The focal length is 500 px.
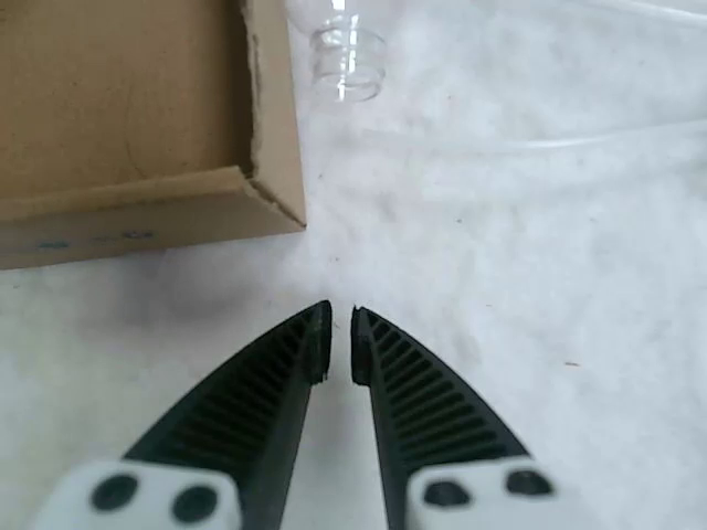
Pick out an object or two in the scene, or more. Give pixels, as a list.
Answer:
- open brown cardboard box (265, 166)

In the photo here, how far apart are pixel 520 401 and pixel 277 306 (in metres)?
0.085

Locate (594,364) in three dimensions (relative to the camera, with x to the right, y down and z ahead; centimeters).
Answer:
(7.7, 3.3, 15.6)

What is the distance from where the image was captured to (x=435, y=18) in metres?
0.169

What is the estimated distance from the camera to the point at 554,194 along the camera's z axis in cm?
16.4

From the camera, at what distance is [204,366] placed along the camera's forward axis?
17.2 centimetres

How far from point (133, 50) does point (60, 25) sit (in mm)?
33

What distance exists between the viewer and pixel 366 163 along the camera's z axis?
0.560 ft

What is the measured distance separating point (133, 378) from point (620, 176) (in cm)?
17.6

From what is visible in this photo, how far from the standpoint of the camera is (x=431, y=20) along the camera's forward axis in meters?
0.168

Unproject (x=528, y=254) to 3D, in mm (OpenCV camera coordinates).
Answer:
(59, -1, 164)

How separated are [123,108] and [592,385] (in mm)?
175

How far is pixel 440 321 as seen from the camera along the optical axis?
0.165 m

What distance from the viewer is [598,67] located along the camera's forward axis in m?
0.162

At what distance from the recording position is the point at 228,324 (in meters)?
0.173
